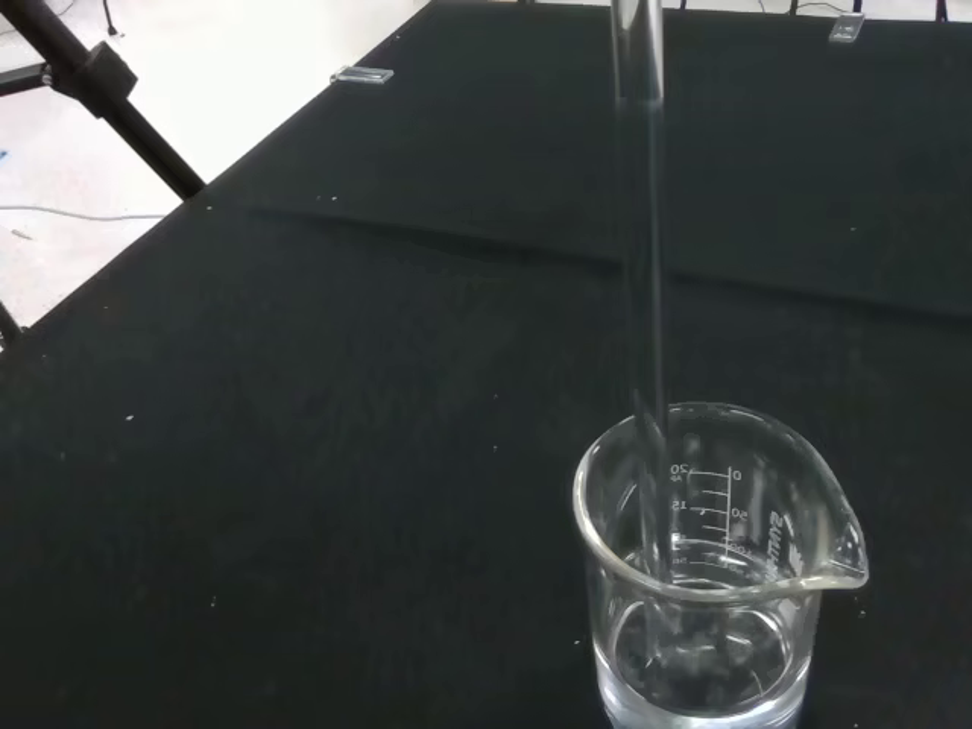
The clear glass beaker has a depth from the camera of 266 mm.
